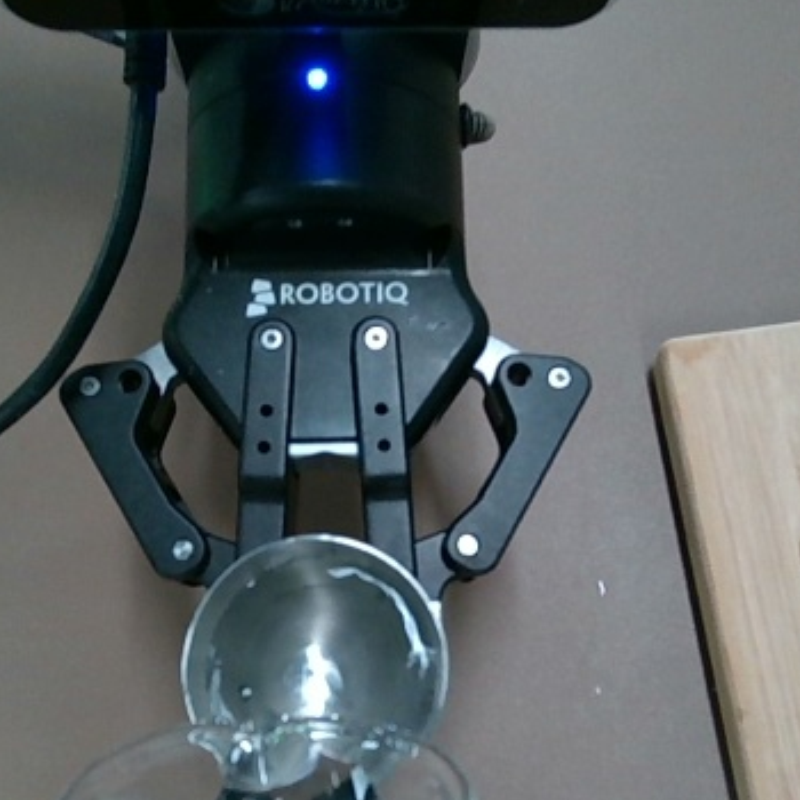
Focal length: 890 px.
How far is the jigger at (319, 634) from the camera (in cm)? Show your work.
Actual span ≈ 5.2 cm
Edge pixels: (188, 632), (444, 636)
Span in pixels = √((444 - 188)² + (636 - 632)²) = 256 px
Distance from the camera = focal length · actual span / span in pixels = 890 · 5.2 / 256 = 18.1 cm
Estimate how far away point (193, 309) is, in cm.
19.7
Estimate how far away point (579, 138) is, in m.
0.353
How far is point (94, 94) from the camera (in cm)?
38.9
